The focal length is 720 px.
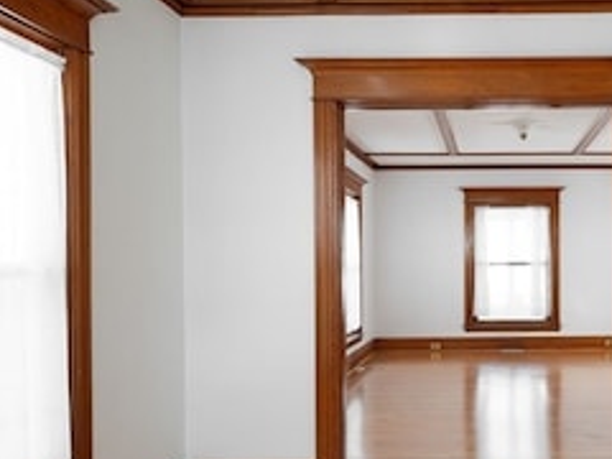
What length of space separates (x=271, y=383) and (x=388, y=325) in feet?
20.2

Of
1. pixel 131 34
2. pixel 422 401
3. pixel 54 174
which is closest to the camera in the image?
pixel 54 174

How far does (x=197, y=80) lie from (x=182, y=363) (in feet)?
4.99

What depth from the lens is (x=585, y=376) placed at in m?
7.38

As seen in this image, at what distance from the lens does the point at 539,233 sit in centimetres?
975

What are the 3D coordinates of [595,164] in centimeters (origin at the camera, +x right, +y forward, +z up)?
(393, 931, 91)

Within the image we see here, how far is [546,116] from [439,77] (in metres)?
3.14

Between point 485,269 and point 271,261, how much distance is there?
6.36 m

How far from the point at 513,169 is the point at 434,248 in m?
1.56

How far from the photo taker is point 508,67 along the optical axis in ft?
12.3

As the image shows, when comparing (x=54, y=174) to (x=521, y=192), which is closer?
(x=54, y=174)

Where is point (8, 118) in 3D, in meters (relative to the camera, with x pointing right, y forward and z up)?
(-0.98, 2.96, 0.38)

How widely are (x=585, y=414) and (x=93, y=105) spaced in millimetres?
4270

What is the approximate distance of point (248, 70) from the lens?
4.19 metres

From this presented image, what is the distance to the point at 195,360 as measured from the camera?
13.8ft

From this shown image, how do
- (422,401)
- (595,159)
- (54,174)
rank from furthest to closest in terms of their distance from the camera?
(595,159)
(422,401)
(54,174)

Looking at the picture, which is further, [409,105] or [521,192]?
[521,192]

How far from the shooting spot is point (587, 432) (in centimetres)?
494

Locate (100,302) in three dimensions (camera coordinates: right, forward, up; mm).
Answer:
(-815, 3453, -319)

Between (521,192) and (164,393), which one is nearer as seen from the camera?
(164,393)

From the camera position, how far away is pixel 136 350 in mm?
3730

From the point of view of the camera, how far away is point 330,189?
13.2ft

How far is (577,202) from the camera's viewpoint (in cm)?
962
